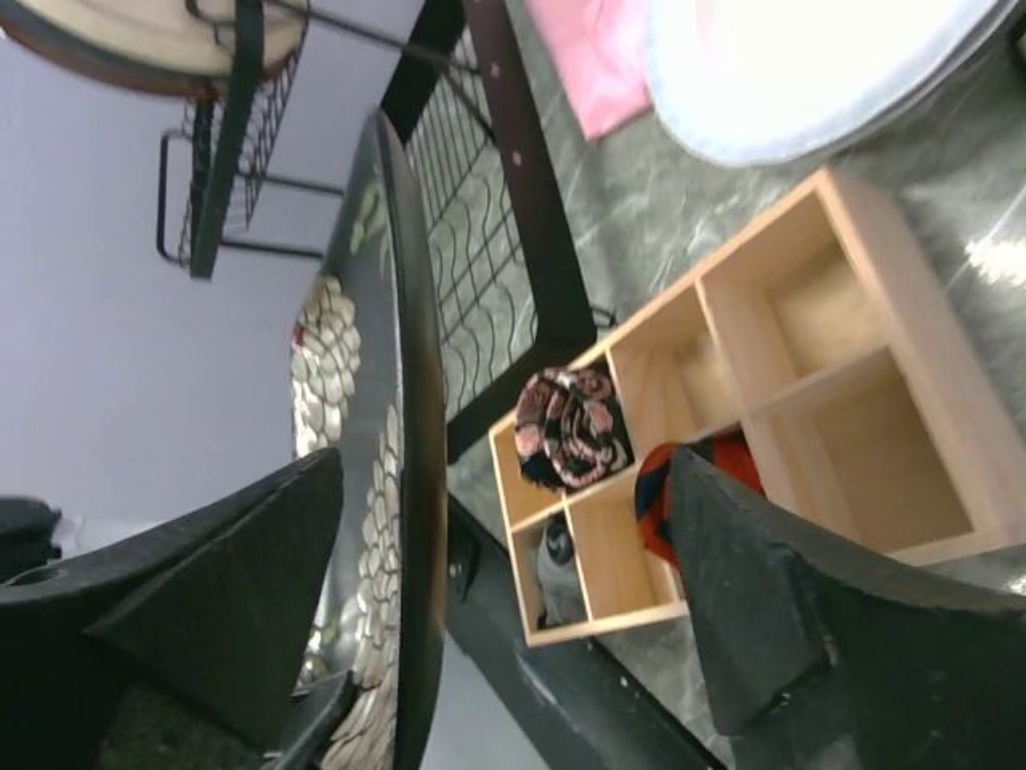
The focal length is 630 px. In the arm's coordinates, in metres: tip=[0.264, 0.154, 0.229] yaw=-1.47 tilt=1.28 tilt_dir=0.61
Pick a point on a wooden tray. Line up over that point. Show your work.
Wooden tray: pixel (813, 336)
Where the gripper would land: (957, 458)
Error right in the image: about -0.061 m
Error up in the image: about 0.061 m
Image right, in the arm's axes = (cos(yaw), sin(yaw)) = (cos(-1.47), sin(-1.47)) = (0.101, -0.995)
Image up, in the arm's axes = (-sin(yaw), cos(yaw)) = (0.995, 0.101)
Move = error right * image right + error up * image up = -0.061 * (0.101, -0.995) + 0.061 * (0.995, 0.101) = (0.055, 0.067) m
Target = tip + move = (0.264, 0.154) + (0.055, 0.067) = (0.319, 0.221) m
Distance to move = sqrt(0.055^2 + 0.067^2) = 0.087 m
Lined up before moving (within 0.02 m)? 0.087 >= 0.02, so no
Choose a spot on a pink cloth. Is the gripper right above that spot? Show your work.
Pink cloth: pixel (593, 39)
Where the gripper would land: (957, 458)
Error right in the image: about -0.203 m
Error up in the image: about 0.300 m
Image right, in the arm's axes = (cos(yaw), sin(yaw)) = (cos(-1.47), sin(-1.47)) = (0.101, -0.995)
Image up, in the arm's axes = (-sin(yaw), cos(yaw)) = (0.995, 0.101)
Move = error right * image right + error up * image up = -0.203 * (0.101, -0.995) + 0.300 * (0.995, 0.101) = (0.278, 0.232) m
Target = tip + move = (0.264, 0.154) + (0.278, 0.232) = (0.542, 0.386) m
Distance to move = sqrt(0.278^2 + 0.232^2) = 0.362 m
Lined up (within 0.02 m)? 0.362 >= 0.02, so no
